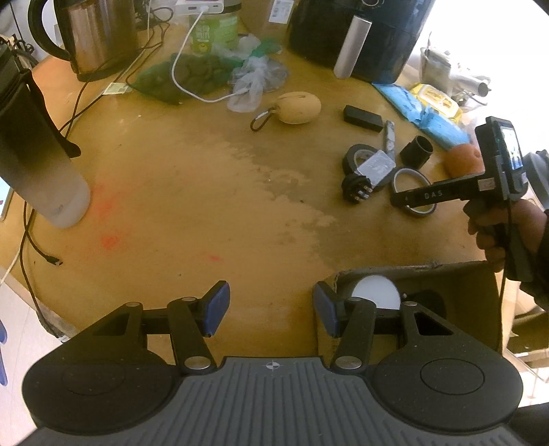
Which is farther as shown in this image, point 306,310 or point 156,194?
point 156,194

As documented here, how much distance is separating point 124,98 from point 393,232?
1.537 feet

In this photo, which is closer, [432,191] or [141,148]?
[432,191]

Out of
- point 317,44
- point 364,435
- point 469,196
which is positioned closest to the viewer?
point 364,435

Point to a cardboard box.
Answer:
(446,274)

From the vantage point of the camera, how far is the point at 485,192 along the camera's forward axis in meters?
0.202

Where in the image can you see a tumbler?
(38,161)

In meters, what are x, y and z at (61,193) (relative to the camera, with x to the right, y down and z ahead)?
(-0.237, -0.040, 0.211)

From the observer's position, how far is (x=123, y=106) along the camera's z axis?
0.329 meters

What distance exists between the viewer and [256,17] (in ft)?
1.368

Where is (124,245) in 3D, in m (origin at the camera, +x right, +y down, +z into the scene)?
(-0.165, 0.018, 0.251)

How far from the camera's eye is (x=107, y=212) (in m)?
0.261

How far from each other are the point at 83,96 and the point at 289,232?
17.82 inches

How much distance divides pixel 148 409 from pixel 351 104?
0.487 m

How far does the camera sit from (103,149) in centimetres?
29.3

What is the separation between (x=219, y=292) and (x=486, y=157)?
29.4cm

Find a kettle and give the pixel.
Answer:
(100, 34)

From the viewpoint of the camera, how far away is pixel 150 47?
0.403m

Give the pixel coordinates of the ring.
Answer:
(425, 213)

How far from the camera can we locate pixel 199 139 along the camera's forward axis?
1.056 ft

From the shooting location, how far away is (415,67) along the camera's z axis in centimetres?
56.9
